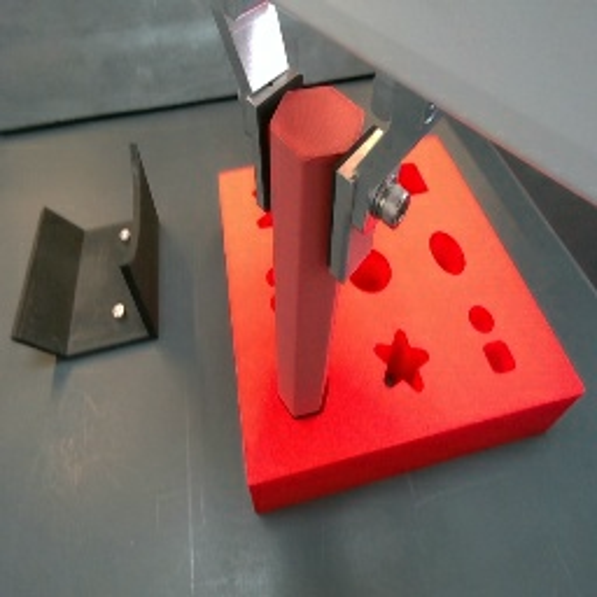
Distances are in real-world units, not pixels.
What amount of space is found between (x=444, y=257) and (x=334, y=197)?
23.5 cm

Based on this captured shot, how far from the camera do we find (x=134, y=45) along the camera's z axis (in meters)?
0.484

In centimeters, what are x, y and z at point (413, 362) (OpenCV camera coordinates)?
(9.0, 3.6, 26.7)

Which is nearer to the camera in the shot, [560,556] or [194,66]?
[560,556]

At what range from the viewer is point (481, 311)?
27.7 cm

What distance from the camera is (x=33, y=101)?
1.550ft

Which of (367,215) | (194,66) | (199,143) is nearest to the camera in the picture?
(367,215)

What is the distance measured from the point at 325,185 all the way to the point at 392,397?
0.152m

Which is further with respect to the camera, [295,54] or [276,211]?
[295,54]

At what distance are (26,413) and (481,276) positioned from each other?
0.376 meters

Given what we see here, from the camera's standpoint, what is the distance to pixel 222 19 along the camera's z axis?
116 millimetres

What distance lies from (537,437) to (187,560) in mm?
267

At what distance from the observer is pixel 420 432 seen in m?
0.229

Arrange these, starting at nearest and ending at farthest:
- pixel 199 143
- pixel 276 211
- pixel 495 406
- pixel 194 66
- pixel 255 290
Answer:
pixel 276 211 → pixel 495 406 → pixel 255 290 → pixel 199 143 → pixel 194 66

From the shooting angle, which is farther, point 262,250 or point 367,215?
point 262,250

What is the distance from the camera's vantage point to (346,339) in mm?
263

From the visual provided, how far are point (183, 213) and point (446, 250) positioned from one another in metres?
0.273

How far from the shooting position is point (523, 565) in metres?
0.238

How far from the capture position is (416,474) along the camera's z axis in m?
0.267

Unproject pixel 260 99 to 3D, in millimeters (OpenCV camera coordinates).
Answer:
(-11, -53, 130)

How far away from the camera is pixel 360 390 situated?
0.244 meters

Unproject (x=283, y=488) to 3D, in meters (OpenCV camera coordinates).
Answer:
(-0.005, 0.091, 0.232)

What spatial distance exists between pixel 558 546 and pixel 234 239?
0.289m
